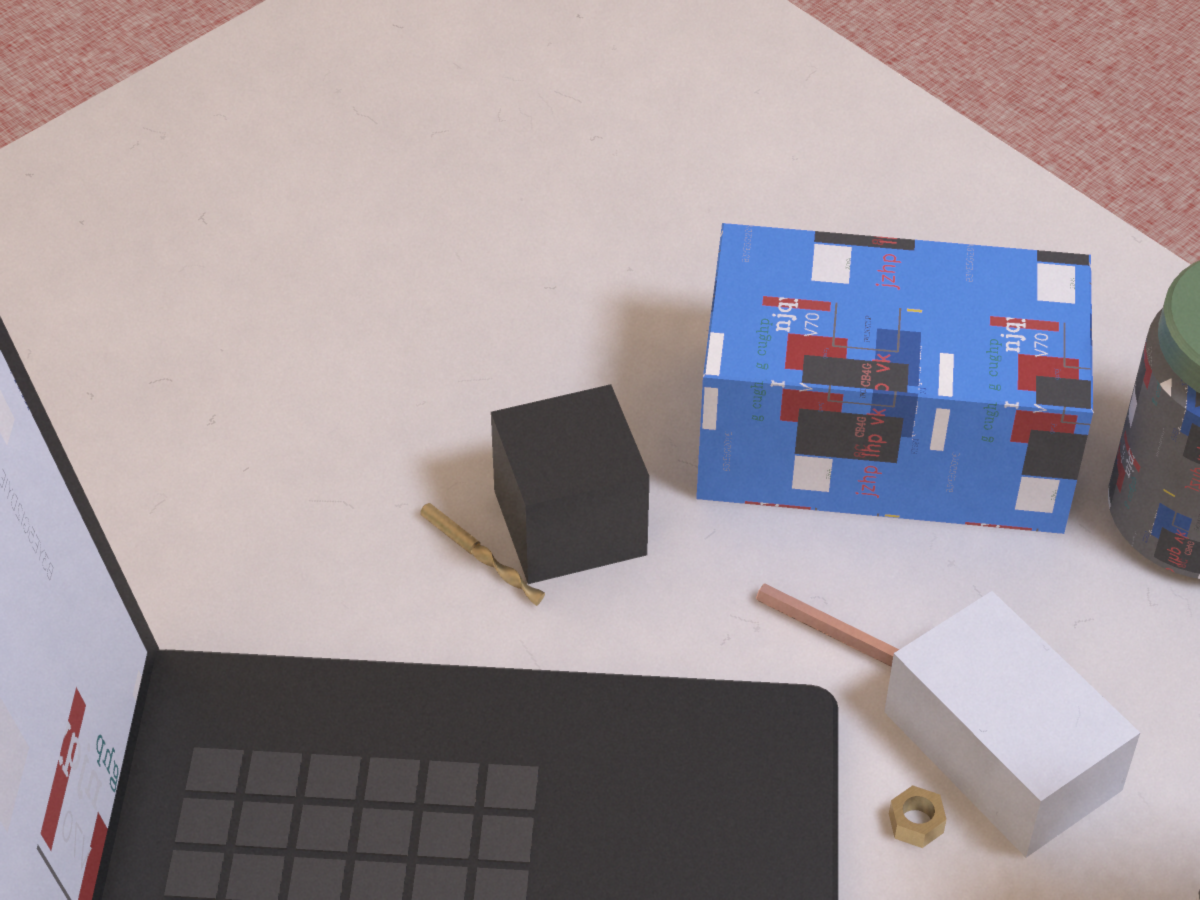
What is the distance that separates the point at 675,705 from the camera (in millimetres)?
801

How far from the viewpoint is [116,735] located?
0.772 meters

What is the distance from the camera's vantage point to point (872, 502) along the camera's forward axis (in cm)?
86.1

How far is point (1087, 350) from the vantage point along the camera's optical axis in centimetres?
82.9

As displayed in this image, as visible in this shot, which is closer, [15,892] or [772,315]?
[15,892]

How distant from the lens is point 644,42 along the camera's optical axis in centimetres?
103.1

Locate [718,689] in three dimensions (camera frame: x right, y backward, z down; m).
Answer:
(0.039, -0.805, 0.079)

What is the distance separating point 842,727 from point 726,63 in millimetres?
331

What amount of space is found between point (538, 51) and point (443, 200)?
9.6 cm

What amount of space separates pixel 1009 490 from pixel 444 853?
0.772ft

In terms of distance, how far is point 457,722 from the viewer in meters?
0.796

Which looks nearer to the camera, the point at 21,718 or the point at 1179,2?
the point at 21,718

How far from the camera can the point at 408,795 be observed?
2.549 ft

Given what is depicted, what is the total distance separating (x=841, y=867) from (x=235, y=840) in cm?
19.1

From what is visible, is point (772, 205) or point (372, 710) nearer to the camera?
point (372, 710)

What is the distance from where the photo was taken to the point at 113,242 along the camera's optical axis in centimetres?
95.4

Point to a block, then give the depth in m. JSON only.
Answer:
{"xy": [1010, 722], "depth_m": 0.771}

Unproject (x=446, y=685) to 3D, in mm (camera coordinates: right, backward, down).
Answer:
(-50, -805, 77)
